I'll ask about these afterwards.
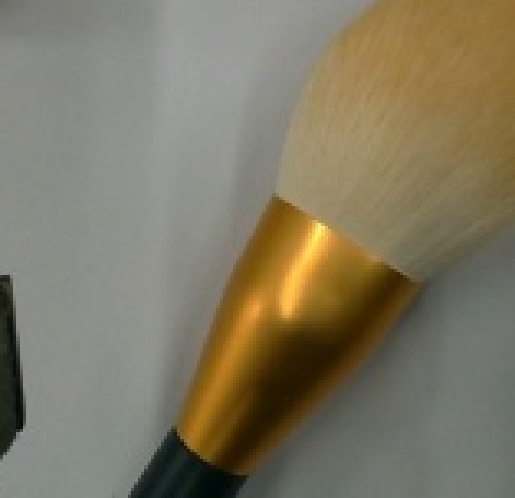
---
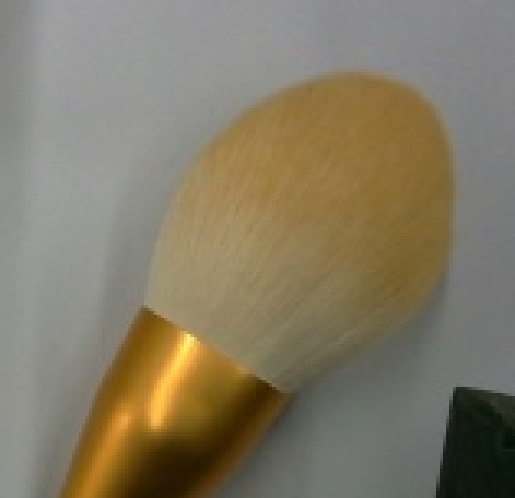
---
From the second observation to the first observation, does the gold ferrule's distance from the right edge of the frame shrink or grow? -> shrink
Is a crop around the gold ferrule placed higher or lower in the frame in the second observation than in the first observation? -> lower
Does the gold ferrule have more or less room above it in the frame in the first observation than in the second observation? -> less
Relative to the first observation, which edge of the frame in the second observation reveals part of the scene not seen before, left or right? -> right
